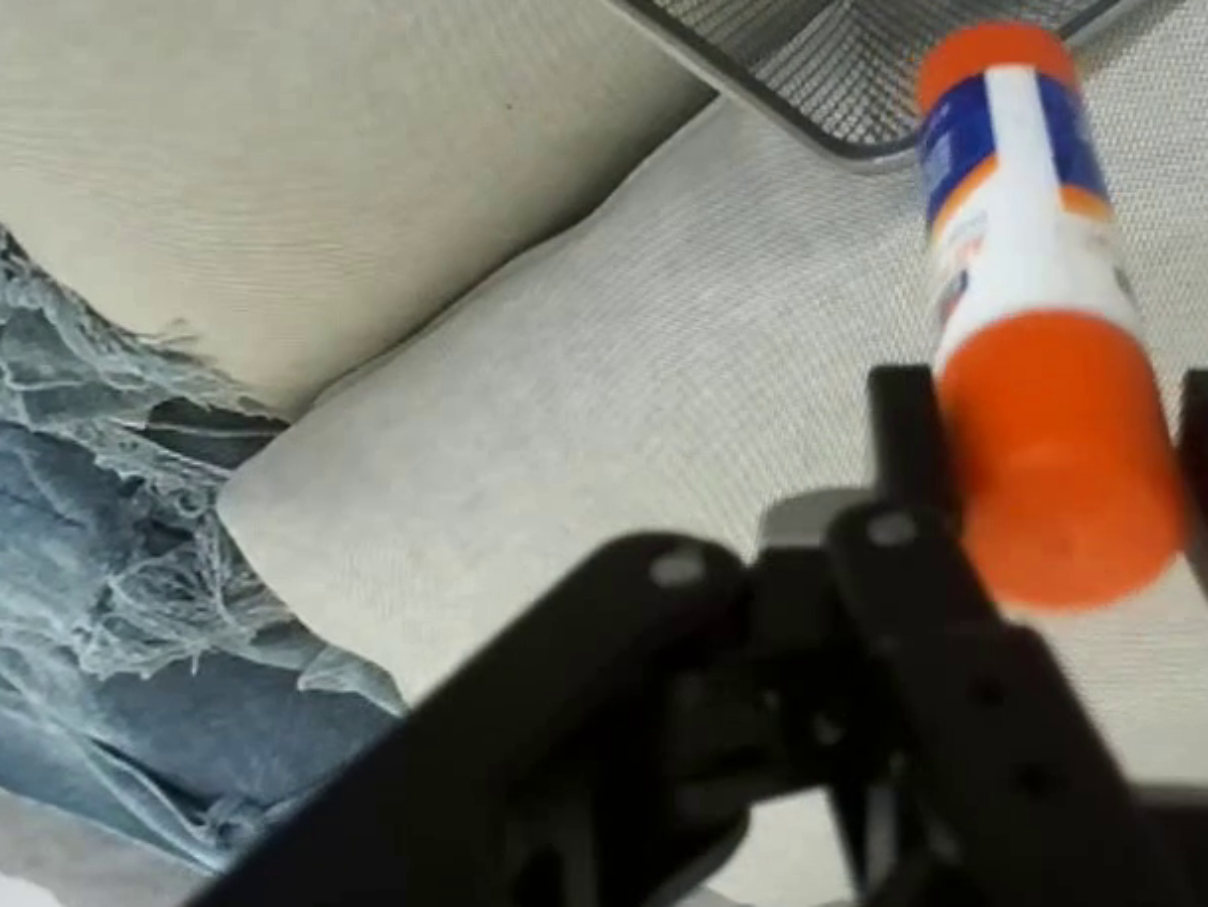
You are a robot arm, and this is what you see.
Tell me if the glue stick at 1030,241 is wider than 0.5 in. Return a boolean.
true

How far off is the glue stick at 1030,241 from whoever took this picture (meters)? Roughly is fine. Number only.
0.19

